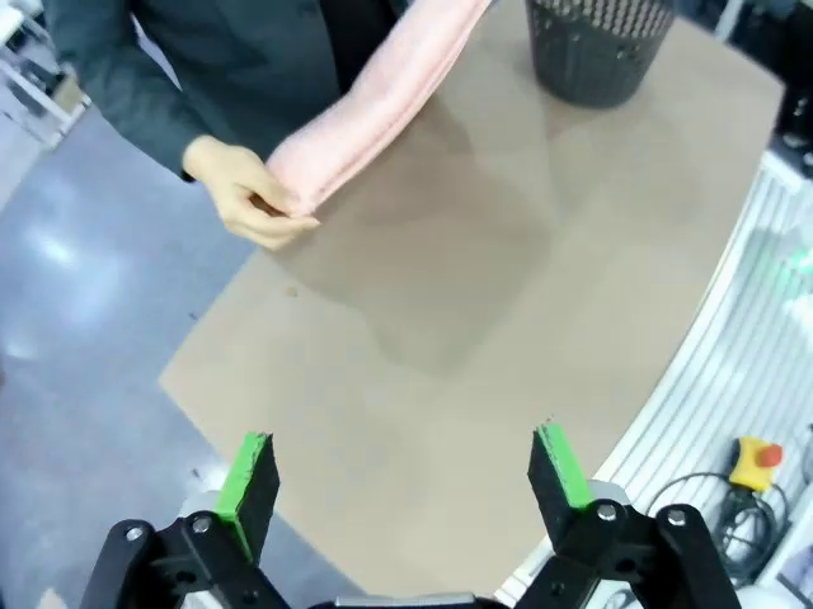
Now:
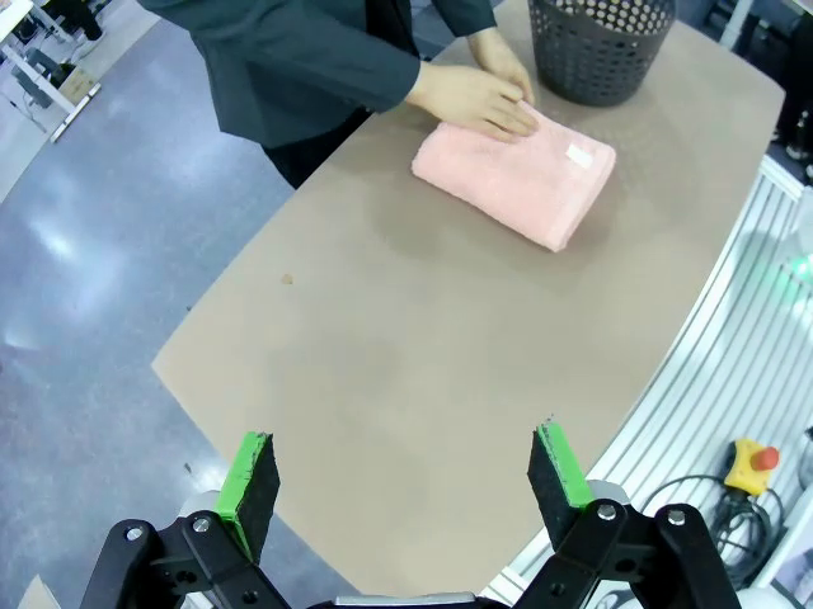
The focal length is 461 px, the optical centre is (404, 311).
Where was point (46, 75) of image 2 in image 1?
[39, 85]
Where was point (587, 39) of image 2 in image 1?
[587, 44]
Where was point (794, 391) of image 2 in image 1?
[797, 387]
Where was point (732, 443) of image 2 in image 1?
[736, 440]
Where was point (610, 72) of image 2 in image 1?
[610, 75]
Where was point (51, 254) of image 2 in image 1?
[49, 264]
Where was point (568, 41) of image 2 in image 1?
[568, 45]
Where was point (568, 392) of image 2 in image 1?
[574, 397]
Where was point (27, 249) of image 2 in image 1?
[26, 259]
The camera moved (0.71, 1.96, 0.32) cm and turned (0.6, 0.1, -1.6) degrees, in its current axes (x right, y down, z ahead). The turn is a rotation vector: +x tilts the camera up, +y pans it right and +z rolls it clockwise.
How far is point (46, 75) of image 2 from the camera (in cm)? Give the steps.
In image 1: (39, 85)
Lens distortion: too large to triangulate
Depth ≈ 218.1 cm
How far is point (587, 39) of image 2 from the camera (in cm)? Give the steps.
In image 1: (587, 44)
Lens distortion: too large to triangulate
Depth ≈ 52.9 cm
